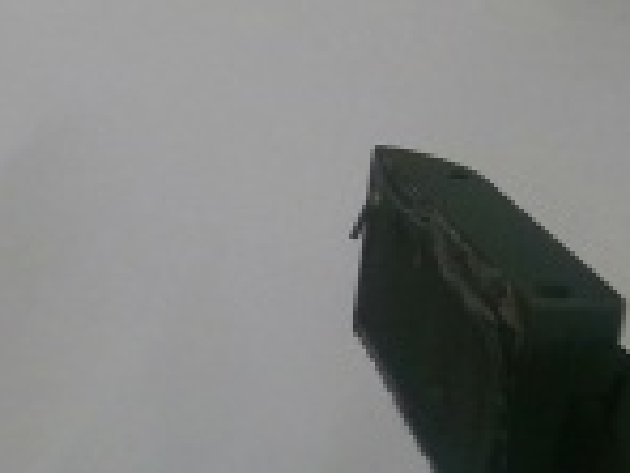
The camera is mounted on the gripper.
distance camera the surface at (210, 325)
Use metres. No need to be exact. 0.20 metres
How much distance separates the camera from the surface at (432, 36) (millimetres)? 259 millimetres
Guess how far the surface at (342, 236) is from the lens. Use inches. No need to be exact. 9 inches
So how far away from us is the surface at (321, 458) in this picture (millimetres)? 196 millimetres
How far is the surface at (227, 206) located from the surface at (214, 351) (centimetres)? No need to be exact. 4 centimetres
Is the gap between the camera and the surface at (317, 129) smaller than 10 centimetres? No
